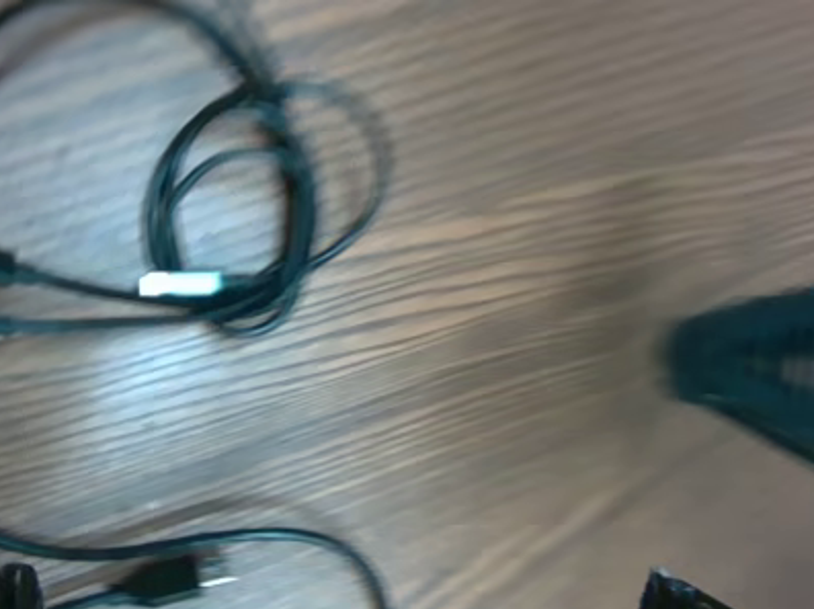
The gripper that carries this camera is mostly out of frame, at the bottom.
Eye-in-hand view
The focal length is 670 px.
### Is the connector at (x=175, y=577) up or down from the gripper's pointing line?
down

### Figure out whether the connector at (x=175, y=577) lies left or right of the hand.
left

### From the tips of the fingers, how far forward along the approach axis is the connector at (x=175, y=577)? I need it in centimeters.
13.4

